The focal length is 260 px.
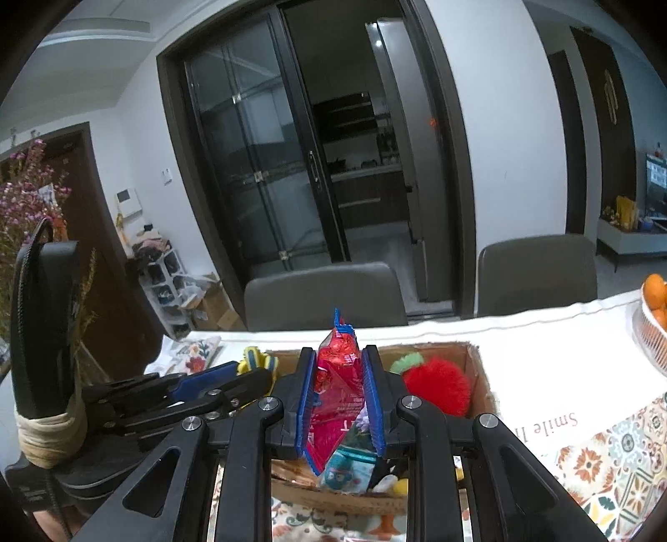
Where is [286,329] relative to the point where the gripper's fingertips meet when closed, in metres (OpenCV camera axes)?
(-0.119, 0.062, 0.455)

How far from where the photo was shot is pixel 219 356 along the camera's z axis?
1.782ft

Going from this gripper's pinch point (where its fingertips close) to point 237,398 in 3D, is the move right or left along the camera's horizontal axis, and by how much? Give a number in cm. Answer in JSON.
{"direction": "left", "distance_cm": 5.6}

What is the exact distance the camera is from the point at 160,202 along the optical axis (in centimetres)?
138.4

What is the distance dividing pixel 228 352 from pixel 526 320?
647 millimetres

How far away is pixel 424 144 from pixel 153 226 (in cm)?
187.4

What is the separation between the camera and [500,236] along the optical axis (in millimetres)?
1110

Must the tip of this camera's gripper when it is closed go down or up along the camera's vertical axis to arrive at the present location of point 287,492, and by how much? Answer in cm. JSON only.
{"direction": "down", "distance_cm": 14.1}

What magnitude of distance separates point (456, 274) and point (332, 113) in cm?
254.8

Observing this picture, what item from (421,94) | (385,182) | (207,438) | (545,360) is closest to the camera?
(207,438)

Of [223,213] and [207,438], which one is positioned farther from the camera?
[223,213]

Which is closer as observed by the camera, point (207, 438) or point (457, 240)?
point (207, 438)

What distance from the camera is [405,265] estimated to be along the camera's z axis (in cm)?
231.0

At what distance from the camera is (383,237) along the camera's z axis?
299.2cm

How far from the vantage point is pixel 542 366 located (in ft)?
1.014

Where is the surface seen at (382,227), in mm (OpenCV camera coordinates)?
(569, -759, 3169)

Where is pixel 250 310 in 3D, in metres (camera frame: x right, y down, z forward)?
(-0.210, 0.056, 0.594)

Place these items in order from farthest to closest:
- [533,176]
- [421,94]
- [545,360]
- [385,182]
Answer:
[385,182] > [421,94] > [533,176] > [545,360]

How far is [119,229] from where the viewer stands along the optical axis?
1293 millimetres

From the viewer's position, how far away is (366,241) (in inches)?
118.69

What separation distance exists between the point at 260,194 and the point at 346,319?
1131 mm

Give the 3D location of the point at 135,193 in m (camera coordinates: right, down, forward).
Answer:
(-1.502, -0.699, 1.374)

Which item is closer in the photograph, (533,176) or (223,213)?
(533,176)

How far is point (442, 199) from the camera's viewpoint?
130.7cm

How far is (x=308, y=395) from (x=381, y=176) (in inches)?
123.19

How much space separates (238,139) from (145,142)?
726 millimetres

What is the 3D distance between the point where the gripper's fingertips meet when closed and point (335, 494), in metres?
0.107
